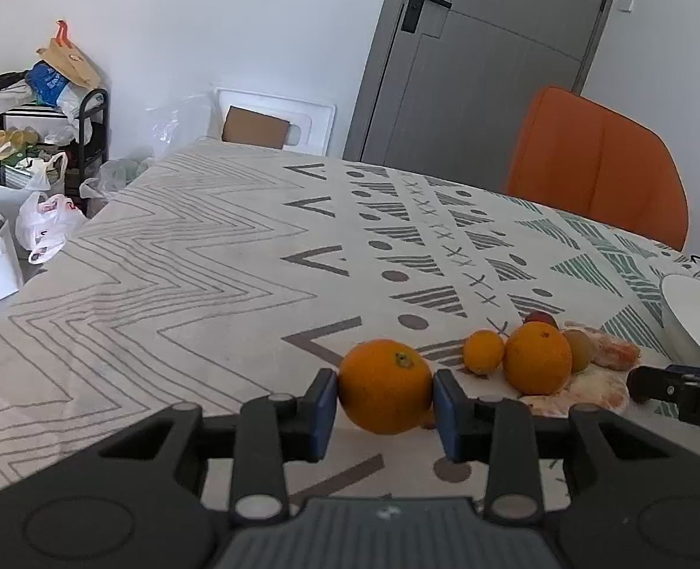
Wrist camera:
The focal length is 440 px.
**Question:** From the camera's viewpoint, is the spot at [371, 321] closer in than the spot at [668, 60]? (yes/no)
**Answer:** yes

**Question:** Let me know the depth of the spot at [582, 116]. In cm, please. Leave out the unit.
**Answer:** 70.5

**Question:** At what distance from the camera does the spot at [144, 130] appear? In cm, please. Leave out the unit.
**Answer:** 144.0

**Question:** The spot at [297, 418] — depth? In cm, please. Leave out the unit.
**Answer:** 10.2

